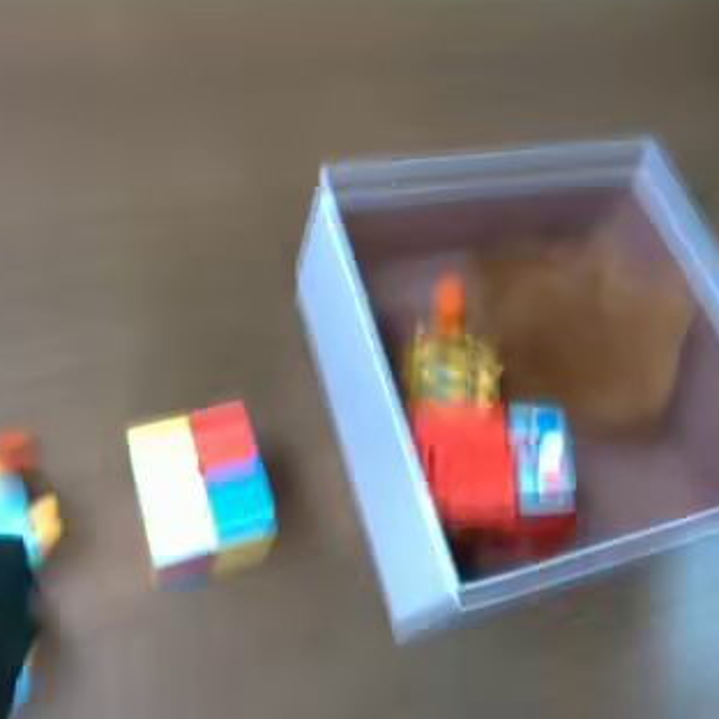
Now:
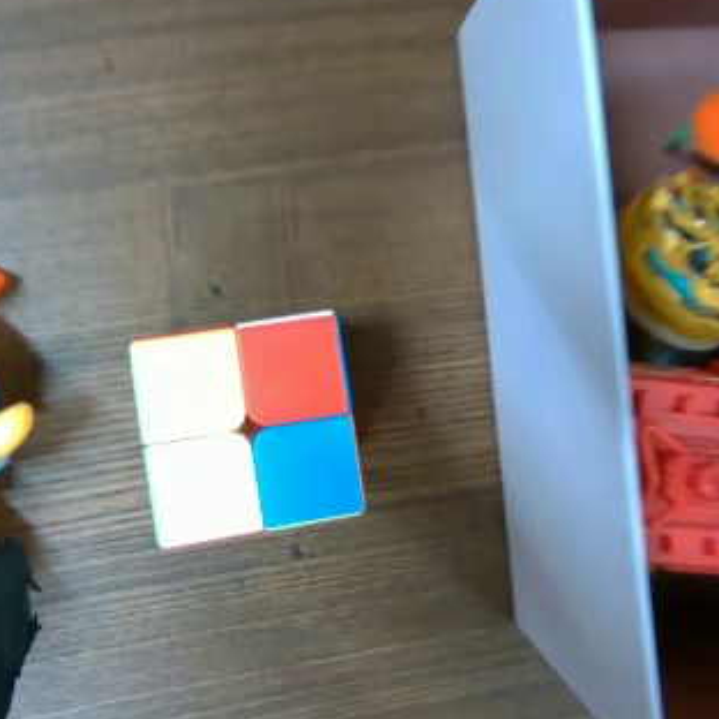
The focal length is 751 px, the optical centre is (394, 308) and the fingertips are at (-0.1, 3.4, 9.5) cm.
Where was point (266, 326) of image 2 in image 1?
[205, 412]
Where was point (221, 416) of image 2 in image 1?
[185, 469]
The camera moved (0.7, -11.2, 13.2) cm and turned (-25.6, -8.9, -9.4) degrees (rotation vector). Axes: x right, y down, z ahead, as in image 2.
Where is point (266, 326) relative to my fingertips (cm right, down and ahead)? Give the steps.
Match in image 1: (205, 412)
Lens distortion: small
Corrected for the turn = (205, 412) rotated by (25.6, 8.9, 9.4) degrees = (335, 47)
Disparity in y = 47 − 326 = -279 px
Pixels from centre = 47 − 308 = -261 px
Depth = (focal length × move down − pixels from centre × move ahead) ÷ disparity = (751 × (-11.2) − (-261) × 13.2) ÷ (-279) = (-8411.2 − (-3445.2)) ÷ (-279) = -4966 ÷ (-279) = 17.8 cm
Right of the camera = (x − centre x) × depth ÷ focal length = (266 − 394) × 17.8 ÷ 751 = -3.0 cm
Down from the camera = (y − centre y) × depth ÷ focal length = (326 − 308) × 17.8 ÷ 751 = 0.4 cm
Offset = (right, down, depth) − fingertips = (-3.0, 0.4, 17.8) − (-0.1, 3.4, 9.5) = (-2.9, -3.0, 8.3) cm
Between the fingers? no
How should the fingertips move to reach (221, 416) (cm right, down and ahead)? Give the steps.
Match in image 1: (185, 469)
Lens distortion: small
Corrected for the turn = (185, 469) rotated by (25.6, 8.9, 9.4) degrees = (311, 102)
Disparity in y = 102 − 416 = -314 px
Pixels from centre = 102 − 308 = -206 px
Depth = (focal length × move down − pixels from centre × move ahead) ÷ disparity = (751 × (-11.2) − (-206) × 13.2) ÷ (-314) = (-8411.2 − (-2719.2)) ÷ (-314) = -5692 ÷ (-314) = 18.1 cm
Right of the camera = (x − centre x) × depth ÷ focal length = (221 − 394) × 18.1 ÷ 751 = -4.2 cm
Down from the camera = (y − centre y) × depth ÷ focal length = (416 − 308) × 18.1 ÷ 751 = 2.6 cm
Offset = (right, down, depth) − fingertips = (-4.2, 2.6, 18.1) − (-0.1, 3.4, 9.5) = (-4.1, -0.8, 8.6) cm
Between the fingers? no
